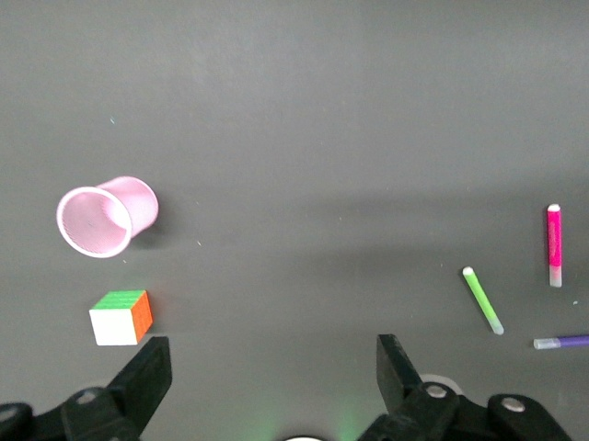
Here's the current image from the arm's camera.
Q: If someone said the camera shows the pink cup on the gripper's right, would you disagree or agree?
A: Disagree.
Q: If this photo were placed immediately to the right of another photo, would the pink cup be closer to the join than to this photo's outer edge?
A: Yes.
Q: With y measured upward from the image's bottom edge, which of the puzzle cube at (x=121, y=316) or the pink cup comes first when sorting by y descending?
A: The pink cup.
